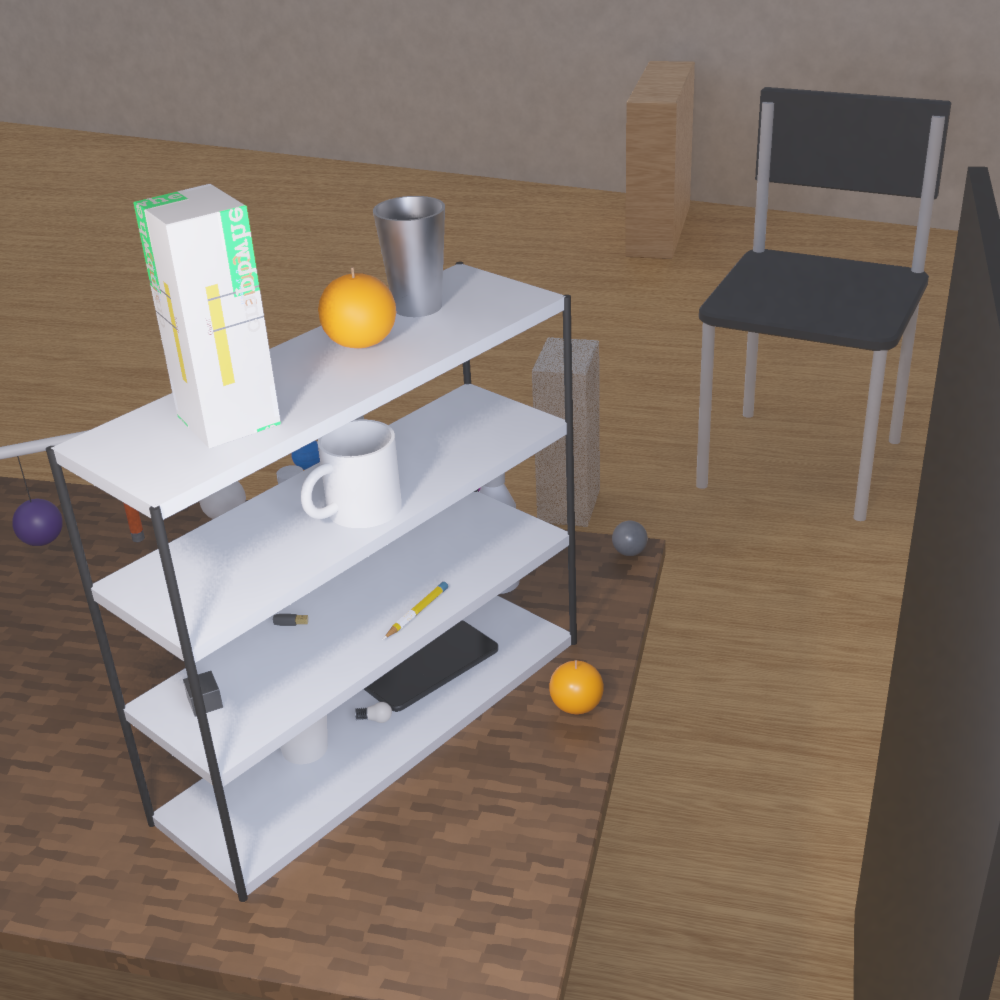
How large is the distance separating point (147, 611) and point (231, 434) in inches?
7.14

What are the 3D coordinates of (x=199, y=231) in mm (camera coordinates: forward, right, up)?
(983, -230, 206)

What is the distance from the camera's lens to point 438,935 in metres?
1.190

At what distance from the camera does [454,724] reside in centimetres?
141.1

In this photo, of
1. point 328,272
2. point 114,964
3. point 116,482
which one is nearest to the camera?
point 116,482

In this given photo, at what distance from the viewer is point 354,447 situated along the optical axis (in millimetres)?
1254

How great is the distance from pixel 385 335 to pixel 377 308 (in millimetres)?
33

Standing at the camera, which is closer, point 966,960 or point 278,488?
point 966,960

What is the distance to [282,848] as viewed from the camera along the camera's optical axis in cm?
127.1

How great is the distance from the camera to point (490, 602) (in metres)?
1.595

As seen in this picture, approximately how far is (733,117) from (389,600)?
11.968ft

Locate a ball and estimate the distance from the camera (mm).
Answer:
(306, 455), 1585 mm

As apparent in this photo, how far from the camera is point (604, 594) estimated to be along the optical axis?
1.621m

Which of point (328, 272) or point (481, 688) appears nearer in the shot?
point (481, 688)

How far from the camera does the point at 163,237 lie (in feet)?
3.216

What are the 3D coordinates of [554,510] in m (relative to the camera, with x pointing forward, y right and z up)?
(2.973, 0.126, -0.024)

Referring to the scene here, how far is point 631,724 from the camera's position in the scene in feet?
7.917

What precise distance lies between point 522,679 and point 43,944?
1.878ft

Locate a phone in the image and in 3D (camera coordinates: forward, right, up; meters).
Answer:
(433,666), at (1.483, -0.077, -0.192)
